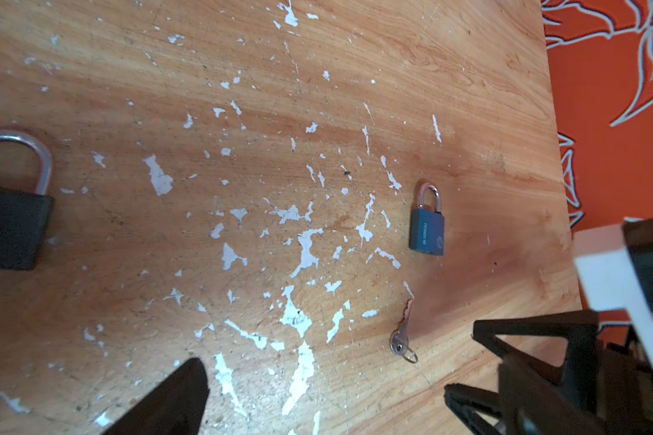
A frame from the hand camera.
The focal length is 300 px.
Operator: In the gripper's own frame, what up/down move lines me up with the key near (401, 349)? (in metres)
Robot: down: 0.126
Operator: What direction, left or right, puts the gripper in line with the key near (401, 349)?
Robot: right
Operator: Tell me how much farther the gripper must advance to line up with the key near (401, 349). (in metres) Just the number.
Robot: 0.108
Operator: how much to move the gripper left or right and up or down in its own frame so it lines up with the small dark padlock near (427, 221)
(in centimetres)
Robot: right: 7.2, down: 4.7
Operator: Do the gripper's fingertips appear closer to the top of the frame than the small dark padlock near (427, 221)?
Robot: no
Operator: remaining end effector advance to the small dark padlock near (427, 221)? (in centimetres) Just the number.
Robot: 16.9
